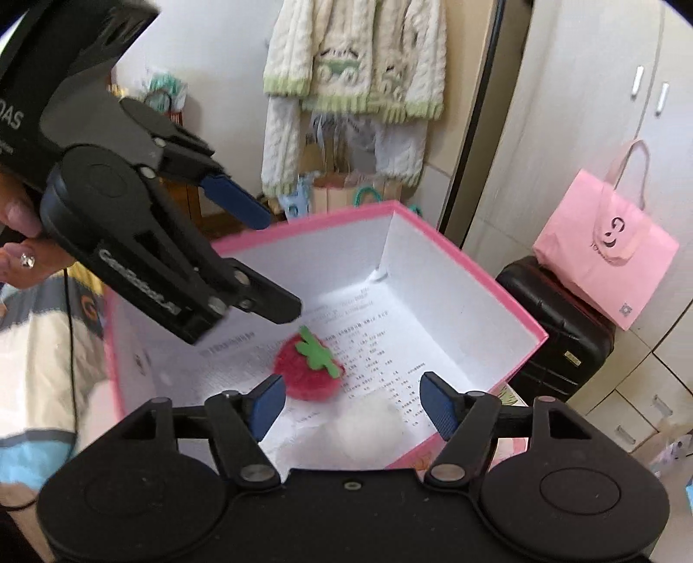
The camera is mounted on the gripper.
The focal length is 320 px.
In camera coordinates, point (x=231, y=123) has a depth of 47 inches.
When point (x=96, y=176) and point (x=565, y=209) are compared by distance to the camera, the closer is point (x=96, y=176).
With point (x=567, y=182) set to zero depth, point (x=503, y=116) sits at 5 inches.
Of point (x=186, y=160) and point (x=481, y=178), the one nearer the lens is point (x=186, y=160).
